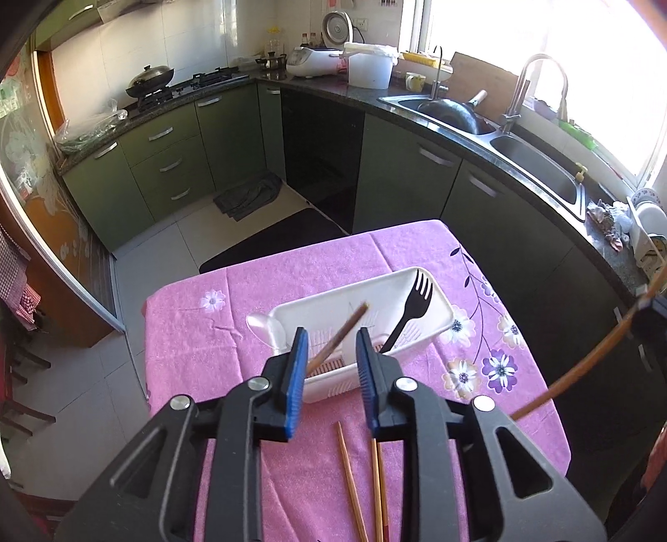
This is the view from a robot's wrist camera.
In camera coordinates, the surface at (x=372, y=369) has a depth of 89 millimeters.
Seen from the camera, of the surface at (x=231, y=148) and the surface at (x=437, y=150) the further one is the surface at (x=231, y=148).
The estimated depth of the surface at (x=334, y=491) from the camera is 221 millimeters.
